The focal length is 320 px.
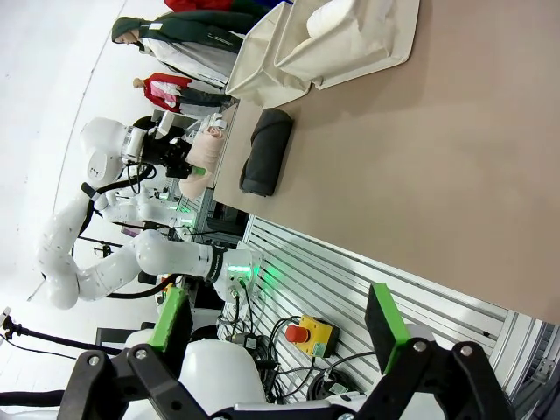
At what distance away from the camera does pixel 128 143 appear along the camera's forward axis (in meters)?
0.72

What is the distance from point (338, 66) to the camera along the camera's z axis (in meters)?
0.53

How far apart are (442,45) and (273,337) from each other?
2.669ft

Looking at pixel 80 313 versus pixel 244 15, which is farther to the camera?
pixel 80 313

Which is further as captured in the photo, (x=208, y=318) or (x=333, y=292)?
(x=208, y=318)

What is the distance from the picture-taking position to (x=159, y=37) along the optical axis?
5.576 feet

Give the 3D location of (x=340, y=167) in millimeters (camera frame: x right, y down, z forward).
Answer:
(105, -87, 548)

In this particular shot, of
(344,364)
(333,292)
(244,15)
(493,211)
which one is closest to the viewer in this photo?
(493,211)

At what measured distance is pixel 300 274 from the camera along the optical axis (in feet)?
2.75

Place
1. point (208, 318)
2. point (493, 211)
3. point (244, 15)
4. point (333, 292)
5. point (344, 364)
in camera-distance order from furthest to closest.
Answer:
point (208, 318) → point (244, 15) → point (333, 292) → point (344, 364) → point (493, 211)

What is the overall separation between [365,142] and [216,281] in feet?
2.40

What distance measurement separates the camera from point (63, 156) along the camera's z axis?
3355mm

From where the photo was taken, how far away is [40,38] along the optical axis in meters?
2.96

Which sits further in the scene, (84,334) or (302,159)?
(84,334)

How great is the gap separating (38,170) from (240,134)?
3608mm

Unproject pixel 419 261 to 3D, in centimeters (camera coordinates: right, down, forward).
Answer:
(16.9, 5.4, 36.2)

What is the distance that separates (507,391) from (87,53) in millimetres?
4874

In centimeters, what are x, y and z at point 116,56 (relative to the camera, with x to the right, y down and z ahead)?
(-223.4, -218.7, 356.1)

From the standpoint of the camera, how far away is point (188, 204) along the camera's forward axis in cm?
236.6

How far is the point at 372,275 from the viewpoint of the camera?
61.3 cm

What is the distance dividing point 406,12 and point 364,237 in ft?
1.27

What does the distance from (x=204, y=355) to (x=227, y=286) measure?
74.2 cm

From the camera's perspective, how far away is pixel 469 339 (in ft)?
1.31
